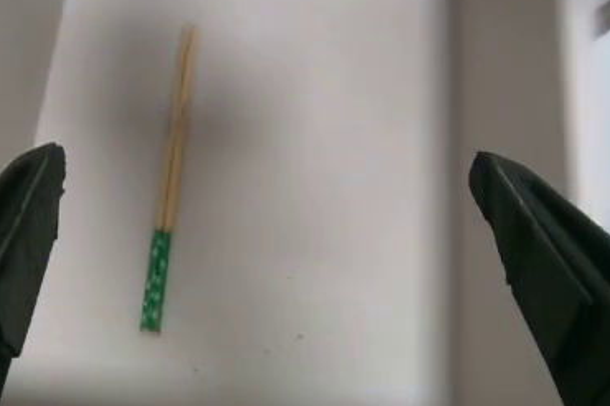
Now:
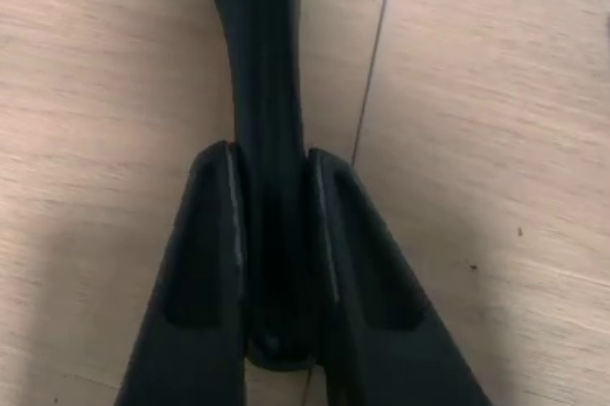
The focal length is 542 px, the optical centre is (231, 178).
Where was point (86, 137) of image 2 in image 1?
out of view
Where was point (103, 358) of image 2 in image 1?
out of view
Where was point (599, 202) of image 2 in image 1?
out of view
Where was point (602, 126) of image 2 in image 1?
out of view
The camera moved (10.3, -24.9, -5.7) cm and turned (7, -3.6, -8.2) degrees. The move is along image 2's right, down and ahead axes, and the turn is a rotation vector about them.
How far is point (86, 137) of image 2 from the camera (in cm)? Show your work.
In image 1: out of view, so can't triangulate
Estimated depth ~ 15.5 cm
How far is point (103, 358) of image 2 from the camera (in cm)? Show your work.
In image 1: out of view, so can't triangulate
Estimated depth ~ 13.2 cm
